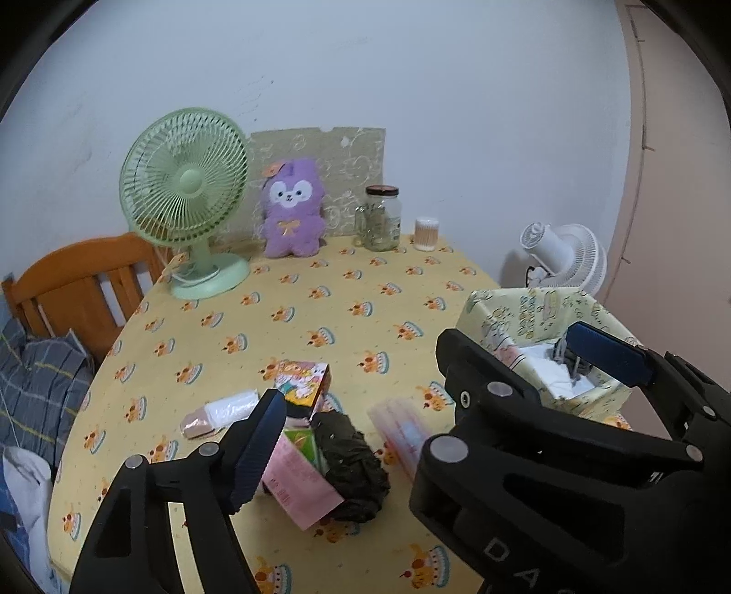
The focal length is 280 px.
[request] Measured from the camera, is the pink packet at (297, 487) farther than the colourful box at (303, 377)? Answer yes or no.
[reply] No.
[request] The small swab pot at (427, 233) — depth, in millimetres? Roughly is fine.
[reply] About 611 millimeters from the camera.
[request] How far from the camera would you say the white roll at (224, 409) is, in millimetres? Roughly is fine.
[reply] Depth: 242 millimeters.
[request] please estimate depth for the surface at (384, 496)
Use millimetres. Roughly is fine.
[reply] It's about 197 millimeters away.
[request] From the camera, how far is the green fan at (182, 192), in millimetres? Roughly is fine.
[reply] It's roughly 300 millimeters from the lens.
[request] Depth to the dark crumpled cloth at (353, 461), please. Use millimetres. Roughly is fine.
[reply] Its depth is about 191 millimeters.
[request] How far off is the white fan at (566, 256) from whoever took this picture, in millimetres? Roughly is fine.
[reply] The depth is 639 millimeters.
